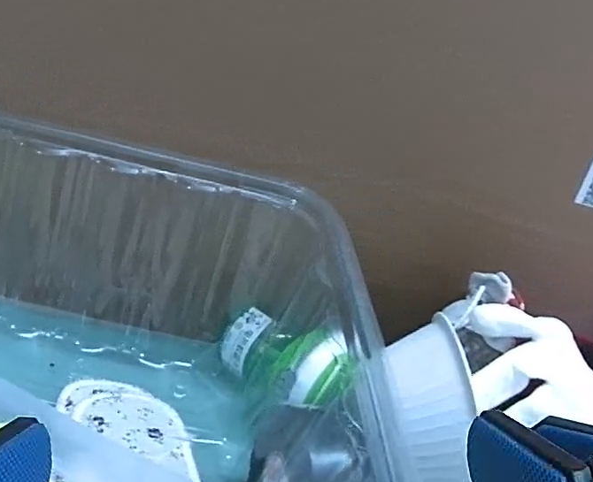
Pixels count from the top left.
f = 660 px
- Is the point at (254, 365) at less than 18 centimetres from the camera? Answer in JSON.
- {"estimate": false}
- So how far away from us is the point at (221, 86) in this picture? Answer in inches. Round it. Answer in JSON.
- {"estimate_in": 13}
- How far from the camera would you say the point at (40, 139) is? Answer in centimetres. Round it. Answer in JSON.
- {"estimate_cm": 31}
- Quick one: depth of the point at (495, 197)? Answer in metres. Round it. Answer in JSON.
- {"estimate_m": 0.37}
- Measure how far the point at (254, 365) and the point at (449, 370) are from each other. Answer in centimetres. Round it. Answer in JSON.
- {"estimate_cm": 12}
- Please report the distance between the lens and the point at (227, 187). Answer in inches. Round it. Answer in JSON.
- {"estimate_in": 13}
